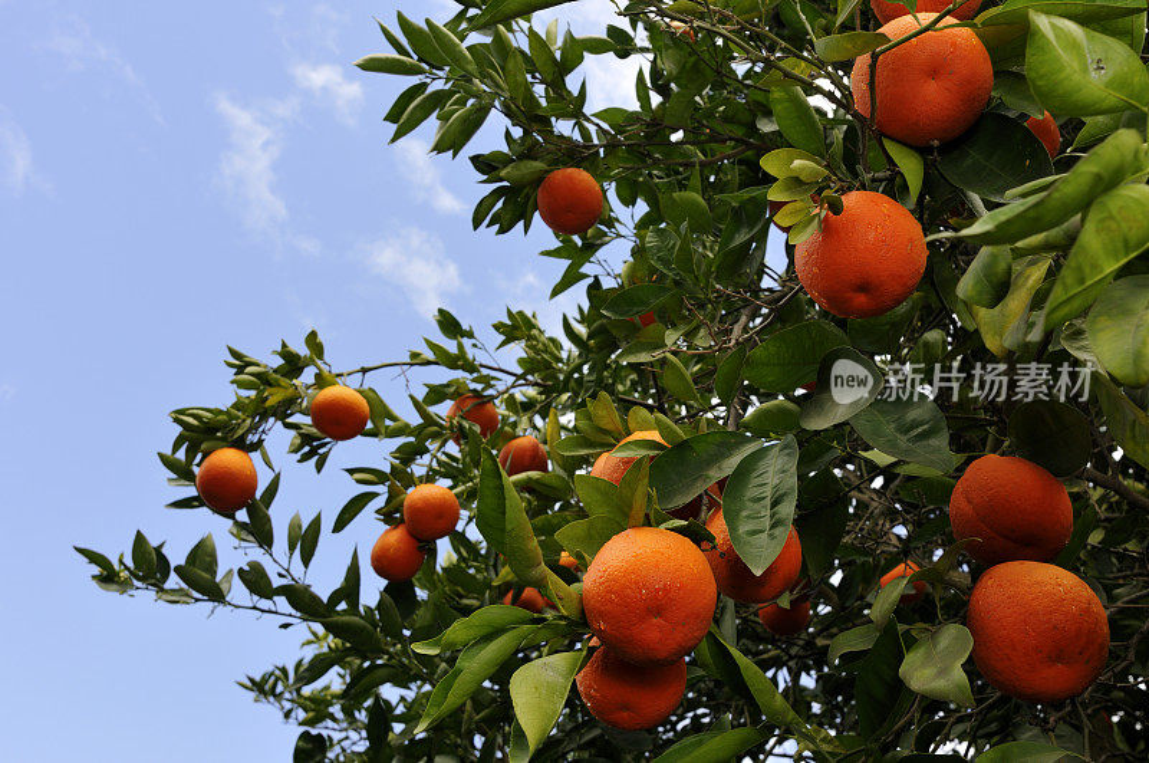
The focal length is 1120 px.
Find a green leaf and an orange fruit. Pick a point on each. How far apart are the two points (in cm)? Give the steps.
Green leaf: pixel (761, 503), depth ≈ 54.2 cm
Orange fruit: pixel (1037, 631), depth ≈ 55.9 cm
Gap in the image plane ≈ 15.5 cm
Depth gap = 55.9 − 54.2 = 1.7 cm
Total distance = √(gap in the image plane² + depth gap²) = √(15.5² + 1.7²) = 15.6 cm
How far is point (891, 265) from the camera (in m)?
0.565
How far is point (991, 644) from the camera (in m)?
0.576
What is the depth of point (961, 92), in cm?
57.8
